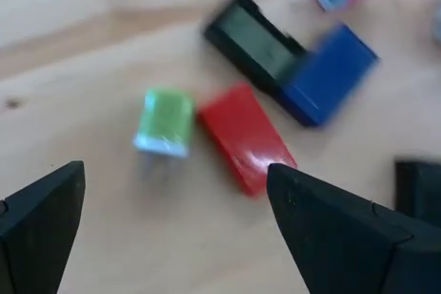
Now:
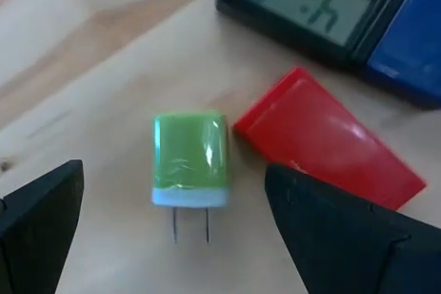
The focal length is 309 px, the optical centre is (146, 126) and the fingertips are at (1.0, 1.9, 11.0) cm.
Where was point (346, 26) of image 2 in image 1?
[276, 66]
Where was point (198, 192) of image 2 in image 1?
[173, 145]
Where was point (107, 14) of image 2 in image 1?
[122, 11]
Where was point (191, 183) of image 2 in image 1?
[169, 139]
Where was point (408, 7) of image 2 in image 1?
[311, 64]
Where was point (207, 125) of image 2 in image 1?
[184, 104]
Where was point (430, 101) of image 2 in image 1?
[310, 124]
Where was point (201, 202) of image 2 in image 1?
[174, 153]
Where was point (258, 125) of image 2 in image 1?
[214, 114]
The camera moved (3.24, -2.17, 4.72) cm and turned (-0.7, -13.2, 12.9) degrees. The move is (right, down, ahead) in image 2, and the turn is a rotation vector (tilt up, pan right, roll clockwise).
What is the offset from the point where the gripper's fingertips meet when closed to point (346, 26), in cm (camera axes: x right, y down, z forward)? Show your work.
In image 1: (276, 66)
Lens distortion: small
Without the rotation = (276, 66) rotated by (0.7, 13.2, -12.9) degrees = (350, 14)
Shift in y = 14 - 26 = -12 px
Pixels from centre = 14 - 126 = -112 px
Depth = (focal length * move down - pixels from centre * move ahead) / shift = (309 * (-2.17) - (-112) * 4.72) / (-12) = (-670.53 - (-528.64)) / (-12) = -141.89 / (-12) = 11.8 cm
Right of the camera = (x - centre x) * depth / focal length = (346 - 146) * 11.8 / 309 = 7.6 cm
Down from the camera = (y - centre y) * depth / focal length = (26 - 126) * 11.8 / 309 = -3.8 cm
From the fingertips = (right, down, depth) - fingertips = (7.6, -3.8, 11.8) - (1.0, 1.9, 11.0) = (6.6, -5.7, 0.8) cm
Between the fingers? no
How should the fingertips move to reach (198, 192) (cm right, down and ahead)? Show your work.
In image 1: (173, 145)
Lens distortion: small
Without the rotation = (173, 145) rotated by (0.7, 13.2, -12.9) degrees = (250, 127)
Shift in y = 127 - 192 = -65 px
Pixels from centre = 127 - 126 = 1 px
Depth = (focal length * move down - pixels from centre * move ahead) / shift = (309 * (-2.17) - 1 * 4.72) / (-65) = (-670.53 - 4.72) / (-65) = -675.25 / (-65) = 10.4 cm
Right of the camera = (x - centre x) * depth / focal length = (198 - 146) * 10.4 / 309 = 1.8 cm
Down from the camera = (y - centre y) * depth / focal length = (192 - 126) * 10.4 / 309 = 2.2 cm
From the fingertips = (right, down, depth) - fingertips = (1.8, 2.2, 10.4) - (1.0, 1.9, 11.0) = (0.8, 0.3, -0.6) cm
Between the fingers? yes
